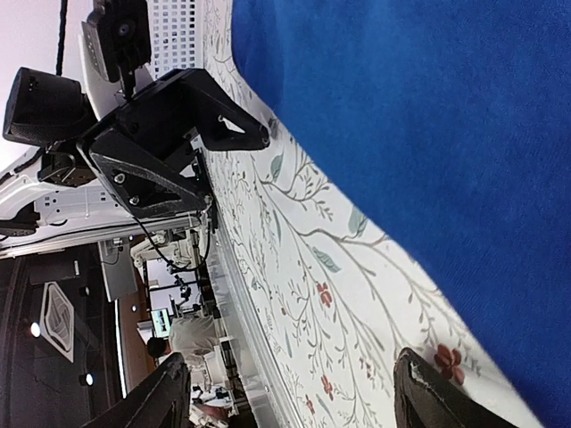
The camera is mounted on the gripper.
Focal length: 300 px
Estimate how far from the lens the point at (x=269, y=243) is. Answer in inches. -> 9.7 in.
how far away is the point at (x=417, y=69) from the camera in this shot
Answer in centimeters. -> 6.5 cm.
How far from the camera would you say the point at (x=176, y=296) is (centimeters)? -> 367.1 cm.
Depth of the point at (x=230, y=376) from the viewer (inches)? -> 38.6 in.
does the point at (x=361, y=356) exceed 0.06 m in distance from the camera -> Yes.
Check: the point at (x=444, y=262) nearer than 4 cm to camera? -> No.
